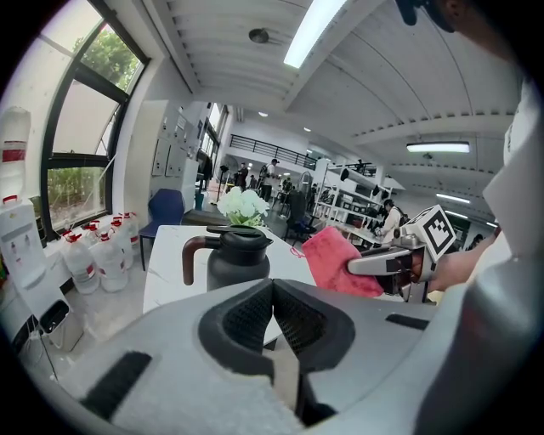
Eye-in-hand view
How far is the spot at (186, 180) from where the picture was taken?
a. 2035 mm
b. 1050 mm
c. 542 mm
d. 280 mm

a. 2035 mm

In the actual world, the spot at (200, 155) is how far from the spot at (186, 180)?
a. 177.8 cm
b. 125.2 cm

a. 177.8 cm

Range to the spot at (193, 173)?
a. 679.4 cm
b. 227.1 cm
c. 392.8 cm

b. 227.1 cm

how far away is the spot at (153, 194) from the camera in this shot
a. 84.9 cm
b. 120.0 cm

b. 120.0 cm

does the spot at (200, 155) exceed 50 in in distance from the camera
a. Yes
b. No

a. Yes

